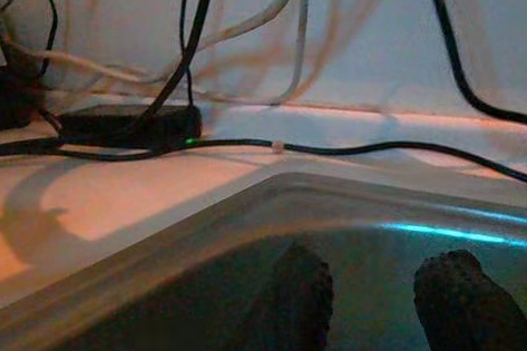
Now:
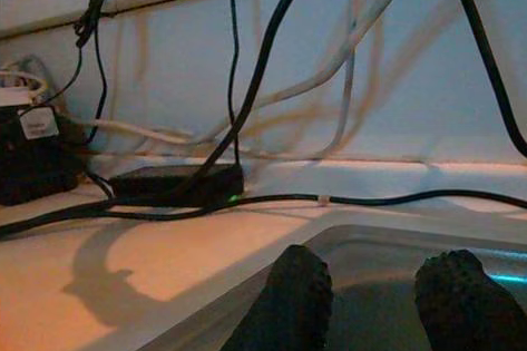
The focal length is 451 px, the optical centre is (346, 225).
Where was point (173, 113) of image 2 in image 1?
[128, 48]
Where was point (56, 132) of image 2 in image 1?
[3, 62]
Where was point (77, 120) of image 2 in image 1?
[26, 51]
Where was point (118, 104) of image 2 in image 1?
[71, 36]
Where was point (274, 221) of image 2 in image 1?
[223, 166]
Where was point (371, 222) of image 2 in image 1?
[319, 170]
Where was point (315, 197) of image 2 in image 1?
[269, 144]
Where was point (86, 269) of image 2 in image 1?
[19, 206]
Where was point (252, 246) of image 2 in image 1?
[194, 190]
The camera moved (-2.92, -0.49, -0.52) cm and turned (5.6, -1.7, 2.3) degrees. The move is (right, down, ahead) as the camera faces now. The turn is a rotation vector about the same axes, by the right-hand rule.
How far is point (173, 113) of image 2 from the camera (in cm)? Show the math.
Same point in image 1: (128, 48)
Lens distortion: small
Without the rotation = (128, 48) rotated by (-5.6, 1.7, -2.3) degrees = (145, 107)
Shift in x = 145 − 173 = -28 px
Pixels from centre = 145 − 346 = -201 px
Depth = (focal length × move right − pixels from centre × move ahead) ÷ shift = (451 × (-2.92) − (-201) × (-0.52)) ÷ (-28) = (-1316.92 − 104.52) ÷ (-28) = -1421.44 ÷ (-28) = 50.8 cm
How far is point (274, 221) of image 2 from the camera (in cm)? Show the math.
Same point in image 1: (223, 166)
Lens distortion: small
Without the rotation = (223, 166) rotated by (-5.6, 1.7, -2.3) degrees = (237, 215)
Shift in x = 237 − 274 = -37 px
Pixels from centre = 237 − 346 = -109 px
Depth = (focal length × move right − pixels from centre × move ahead) ÷ shift = (451 × (-2.92) − (-109) × (-0.52)) ÷ (-37) = (-1316.92 − 56.68) ÷ (-37) = -1373.6 ÷ (-37) = 37.1 cm
